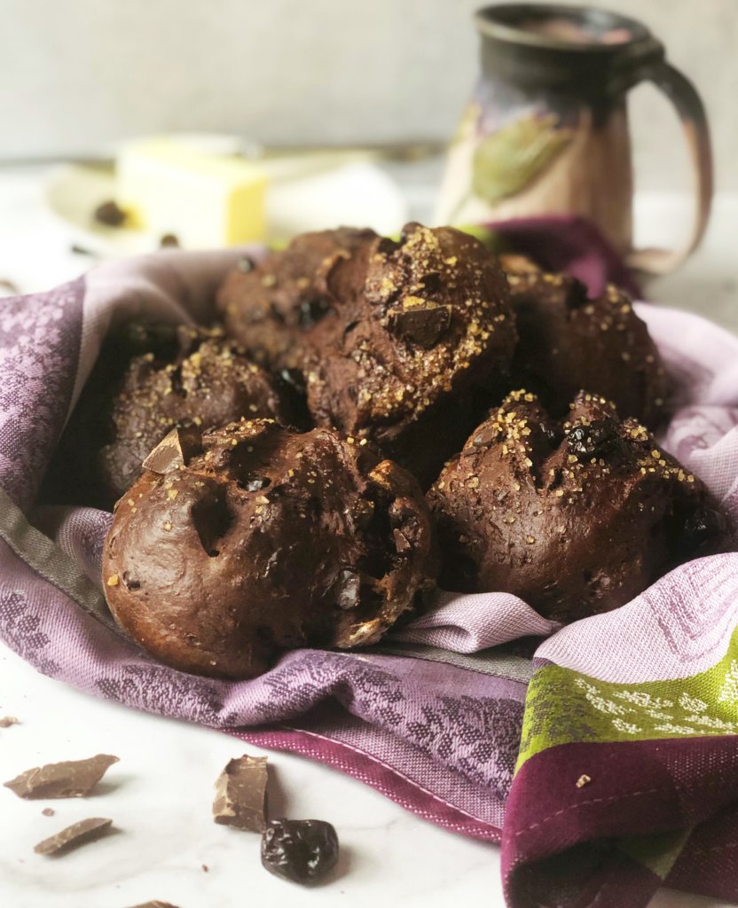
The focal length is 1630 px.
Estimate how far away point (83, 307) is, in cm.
52.3
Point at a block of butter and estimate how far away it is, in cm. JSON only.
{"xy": [190, 194], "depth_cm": 72.4}
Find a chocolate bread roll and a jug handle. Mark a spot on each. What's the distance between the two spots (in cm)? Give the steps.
Chocolate bread roll: at (263, 547), depth: about 45.0 cm
Jug handle: at (699, 162), depth: about 66.2 cm
Difference in the image plane: about 21.8 cm
Depth difference = 66.2 - 45.0 = 21.2 cm
Distance = sqrt(difference in the image plane^2 + depth difference^2) = sqrt(21.8^2 + 21.2^2) = 30.4 cm
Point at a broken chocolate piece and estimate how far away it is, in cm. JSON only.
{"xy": [242, 794], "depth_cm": 43.6}
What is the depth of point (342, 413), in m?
0.502
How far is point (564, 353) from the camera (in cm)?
52.2
